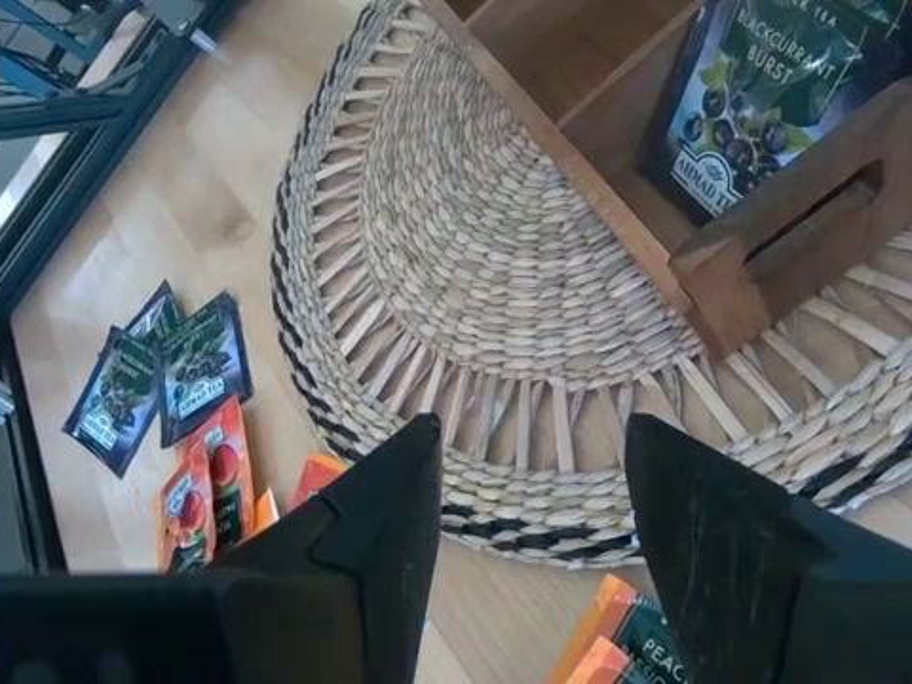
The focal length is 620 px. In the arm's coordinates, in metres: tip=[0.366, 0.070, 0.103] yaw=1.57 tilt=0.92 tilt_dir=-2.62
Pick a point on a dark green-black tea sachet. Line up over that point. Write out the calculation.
Dark green-black tea sachet: pixel (206, 369)
Where the gripper would land: (712, 514)
Offset right in the picture: about -0.263 m
Offset up in the picture: about 0.096 m
Picture right, in the arm's axes = (cos(yaw), sin(yaw)) = (cos(1.57), sin(1.57)) = (0.001, 1.000)
Picture up, in the arm's axes = (-sin(yaw), cos(yaw)) = (-1.000, 0.001)
Move = offset right * picture right + offset up * picture up = -0.263 * (0.001, 1.000) + 0.096 * (-1.000, 0.001) = (-0.096, -0.263) m
Target = tip + move = (0.366, 0.070) + (-0.096, -0.263) = (0.270, -0.193) m
Length of the move = sqrt((-0.096)^2 + (-0.263)^2) = 0.280 m
Already lined up (within 0.02 m)? 0.280 >= 0.02, so no
